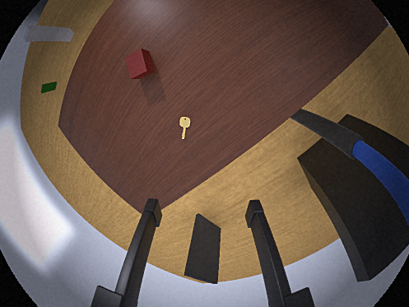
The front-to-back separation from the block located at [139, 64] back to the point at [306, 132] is 33 inches.
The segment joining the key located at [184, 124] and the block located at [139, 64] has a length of 7 inches.
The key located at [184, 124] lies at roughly 13 inches from the camera.
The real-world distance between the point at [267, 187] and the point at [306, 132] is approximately 28 inches.
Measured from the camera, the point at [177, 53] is 10 inches away.
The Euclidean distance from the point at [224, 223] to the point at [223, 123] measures 70 inches.
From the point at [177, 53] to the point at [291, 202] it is 75 inches.
